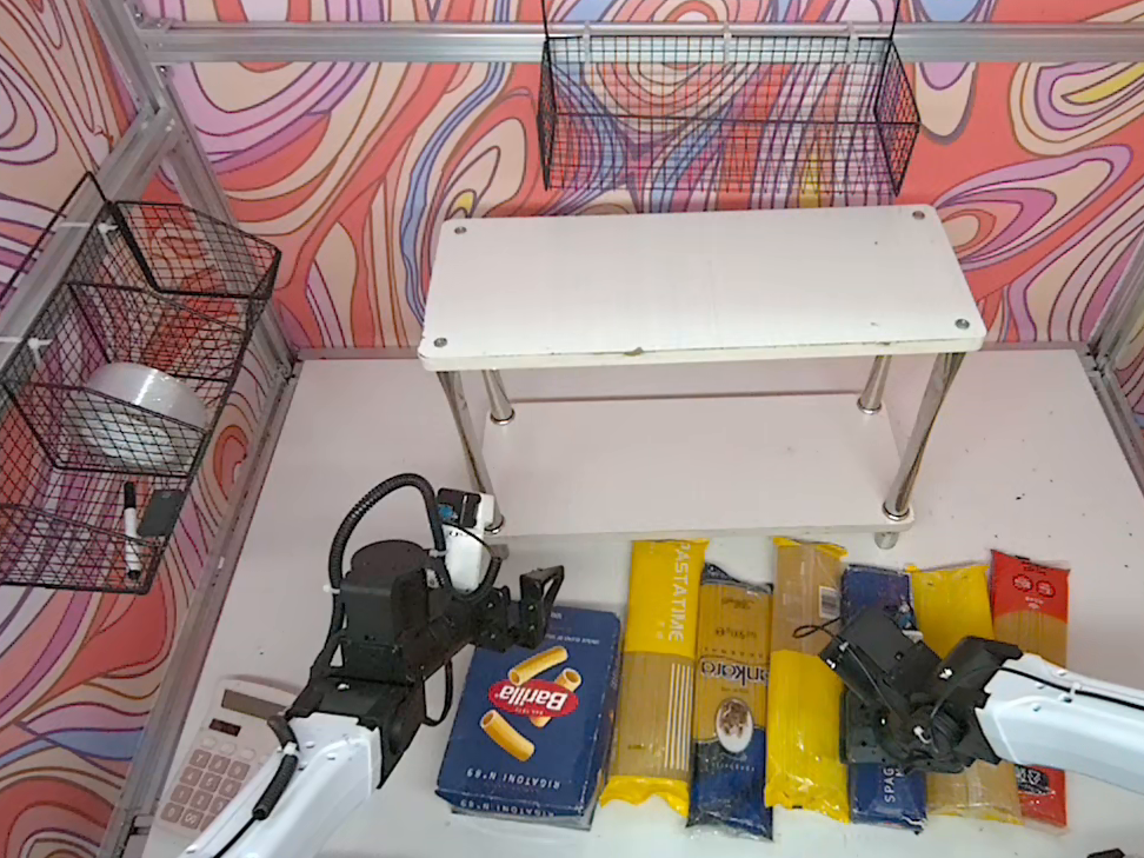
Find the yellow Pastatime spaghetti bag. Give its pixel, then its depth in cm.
(657, 687), 89.2 cm
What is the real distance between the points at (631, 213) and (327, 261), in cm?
41.2
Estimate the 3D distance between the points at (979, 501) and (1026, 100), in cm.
48.0
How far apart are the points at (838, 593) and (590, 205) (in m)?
0.57
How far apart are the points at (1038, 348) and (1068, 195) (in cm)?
26.0
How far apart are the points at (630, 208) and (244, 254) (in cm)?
46.5
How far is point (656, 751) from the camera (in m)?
0.85
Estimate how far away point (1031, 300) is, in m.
1.24
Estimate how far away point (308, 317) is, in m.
1.22
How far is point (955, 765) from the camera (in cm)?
77.6
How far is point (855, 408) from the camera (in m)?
1.09
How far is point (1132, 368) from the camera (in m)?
1.25
